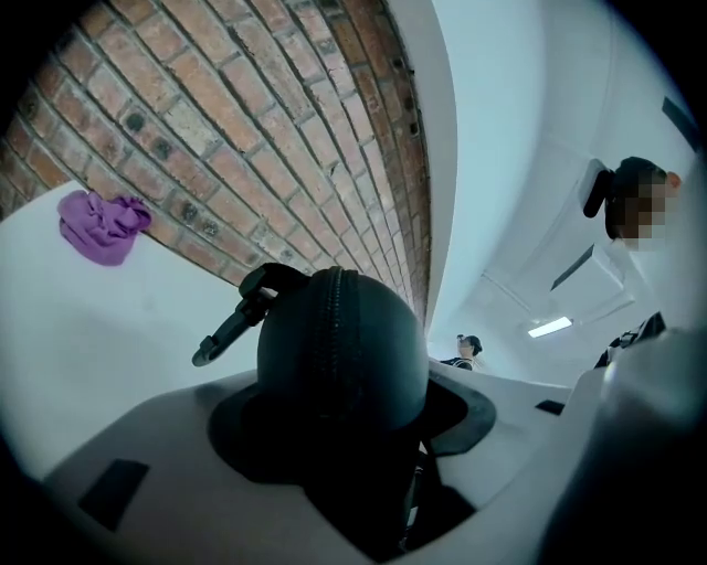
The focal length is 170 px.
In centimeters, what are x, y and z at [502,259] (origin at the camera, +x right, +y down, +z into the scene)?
(257.0, -36.6, 228.5)

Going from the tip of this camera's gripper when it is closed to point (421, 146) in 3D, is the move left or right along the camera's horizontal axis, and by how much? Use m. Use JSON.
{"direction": "right", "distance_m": 0.219}

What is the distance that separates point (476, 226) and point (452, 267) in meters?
0.290

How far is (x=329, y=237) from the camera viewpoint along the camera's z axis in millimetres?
484

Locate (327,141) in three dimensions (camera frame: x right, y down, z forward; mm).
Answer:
(-54, -308, 304)

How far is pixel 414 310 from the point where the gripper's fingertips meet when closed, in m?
1.678

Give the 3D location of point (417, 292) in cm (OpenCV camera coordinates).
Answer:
(53.1, 9.7, 130.7)

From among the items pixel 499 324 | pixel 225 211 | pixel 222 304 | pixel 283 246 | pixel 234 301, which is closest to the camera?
pixel 225 211

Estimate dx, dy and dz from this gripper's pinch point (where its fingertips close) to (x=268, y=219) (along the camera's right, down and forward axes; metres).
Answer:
(-0.197, -0.196, 0.237)

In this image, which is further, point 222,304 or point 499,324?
point 499,324

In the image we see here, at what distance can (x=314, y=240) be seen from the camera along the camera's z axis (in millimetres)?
457

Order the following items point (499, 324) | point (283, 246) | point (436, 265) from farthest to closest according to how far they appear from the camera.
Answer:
point (499, 324)
point (436, 265)
point (283, 246)

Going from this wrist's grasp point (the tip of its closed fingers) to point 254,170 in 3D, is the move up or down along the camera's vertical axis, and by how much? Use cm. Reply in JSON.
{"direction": "up", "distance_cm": 27.2}

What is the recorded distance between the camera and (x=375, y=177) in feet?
1.419

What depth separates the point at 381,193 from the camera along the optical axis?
0.484 m

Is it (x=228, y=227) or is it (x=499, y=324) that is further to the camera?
(x=499, y=324)

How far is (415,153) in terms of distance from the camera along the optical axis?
0.445 m

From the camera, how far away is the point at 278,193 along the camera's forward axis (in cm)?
32.4

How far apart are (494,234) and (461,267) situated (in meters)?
0.700

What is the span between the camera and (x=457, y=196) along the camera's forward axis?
469 mm

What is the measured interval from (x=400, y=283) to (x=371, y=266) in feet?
1.165

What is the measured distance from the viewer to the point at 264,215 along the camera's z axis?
0.337m

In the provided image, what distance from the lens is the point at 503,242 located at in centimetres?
204.2

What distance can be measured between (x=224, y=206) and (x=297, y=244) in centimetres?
20.2

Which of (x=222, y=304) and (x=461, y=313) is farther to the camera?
(x=461, y=313)

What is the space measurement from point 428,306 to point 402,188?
149.8cm

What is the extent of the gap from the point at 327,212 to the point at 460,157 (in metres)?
0.402
